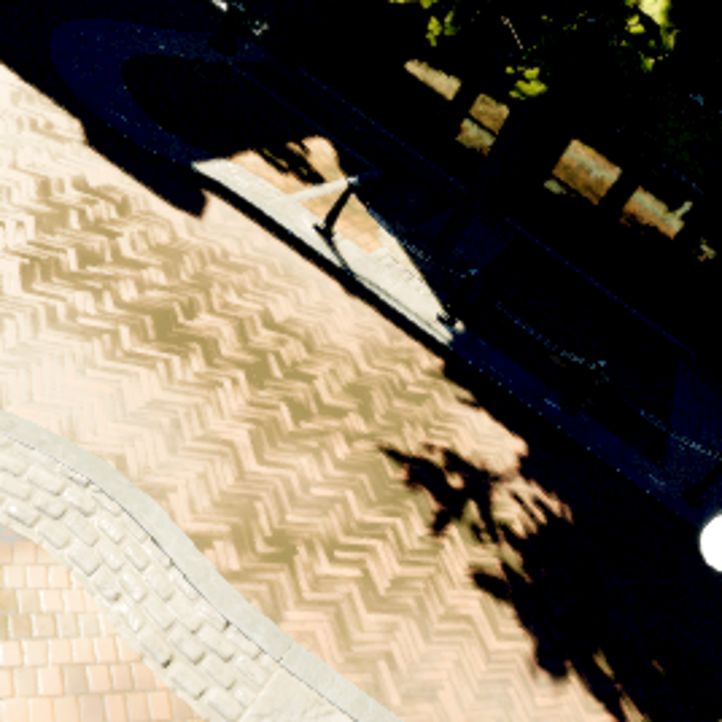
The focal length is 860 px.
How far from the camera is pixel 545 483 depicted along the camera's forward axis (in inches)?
381

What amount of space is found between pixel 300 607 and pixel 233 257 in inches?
189

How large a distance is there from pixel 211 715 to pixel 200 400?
309 cm

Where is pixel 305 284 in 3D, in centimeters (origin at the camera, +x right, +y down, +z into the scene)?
(-60, -95, 1057)

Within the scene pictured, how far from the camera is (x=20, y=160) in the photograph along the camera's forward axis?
31.5 ft

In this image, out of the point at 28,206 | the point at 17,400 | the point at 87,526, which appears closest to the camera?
the point at 87,526

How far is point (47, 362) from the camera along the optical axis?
740 cm

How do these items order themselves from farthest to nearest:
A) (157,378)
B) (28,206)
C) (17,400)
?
(28,206) → (157,378) → (17,400)

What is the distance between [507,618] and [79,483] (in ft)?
12.0

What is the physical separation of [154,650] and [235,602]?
0.68 metres

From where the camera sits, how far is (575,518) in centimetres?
940

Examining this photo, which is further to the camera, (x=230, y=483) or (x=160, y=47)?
(x=160, y=47)

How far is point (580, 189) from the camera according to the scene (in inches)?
617

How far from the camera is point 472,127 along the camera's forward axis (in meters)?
16.1

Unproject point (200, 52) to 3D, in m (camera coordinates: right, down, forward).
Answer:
(-2.58, -5.19, 14.82)

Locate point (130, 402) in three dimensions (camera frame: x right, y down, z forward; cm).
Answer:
(-180, 31, 748)

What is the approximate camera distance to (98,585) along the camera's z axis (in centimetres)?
589

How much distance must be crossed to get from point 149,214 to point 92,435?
12.3 ft

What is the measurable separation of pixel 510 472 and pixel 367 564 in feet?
9.01

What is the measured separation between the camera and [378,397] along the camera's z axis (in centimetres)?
938

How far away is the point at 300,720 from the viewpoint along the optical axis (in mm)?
5686

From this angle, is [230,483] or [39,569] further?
[230,483]

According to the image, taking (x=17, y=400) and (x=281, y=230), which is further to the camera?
(x=281, y=230)
